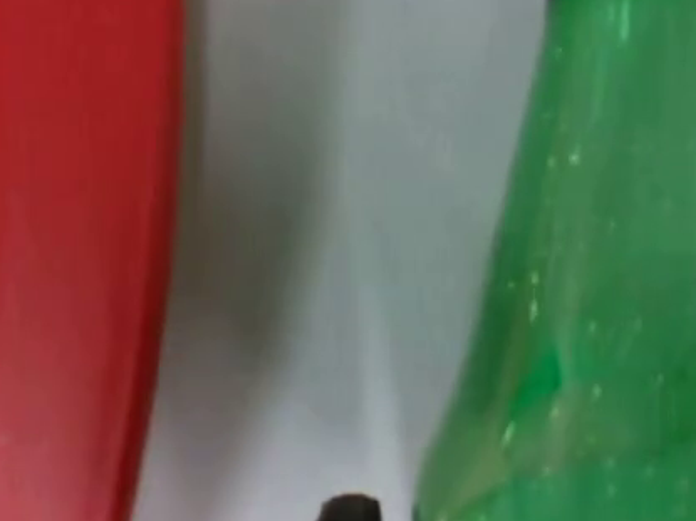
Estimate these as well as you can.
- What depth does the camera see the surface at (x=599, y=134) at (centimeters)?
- Roughly 12.2 cm.
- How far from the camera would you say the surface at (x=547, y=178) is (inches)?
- The camera is 5.0 in from the surface at (x=547, y=178).
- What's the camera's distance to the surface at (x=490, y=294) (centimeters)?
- The depth is 13.4 cm.
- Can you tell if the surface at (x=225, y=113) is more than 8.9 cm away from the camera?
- Yep.
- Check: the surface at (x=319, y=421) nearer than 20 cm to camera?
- Yep.
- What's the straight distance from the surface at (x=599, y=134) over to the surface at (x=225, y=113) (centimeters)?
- ~5.0 cm
